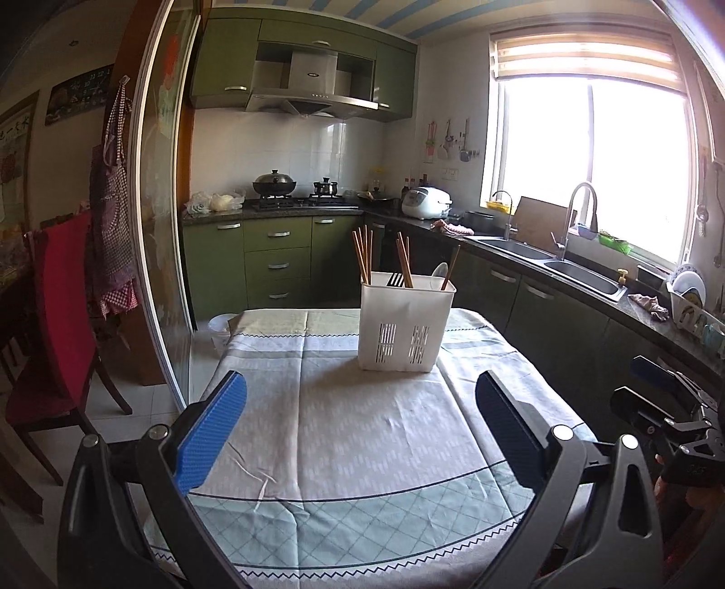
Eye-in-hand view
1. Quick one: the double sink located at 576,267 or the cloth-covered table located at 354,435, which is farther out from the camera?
The double sink
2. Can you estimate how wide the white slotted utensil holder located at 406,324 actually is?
5.4 inches
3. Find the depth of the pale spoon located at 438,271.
17.6 inches
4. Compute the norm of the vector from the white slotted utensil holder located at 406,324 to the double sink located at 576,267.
46.8 inches
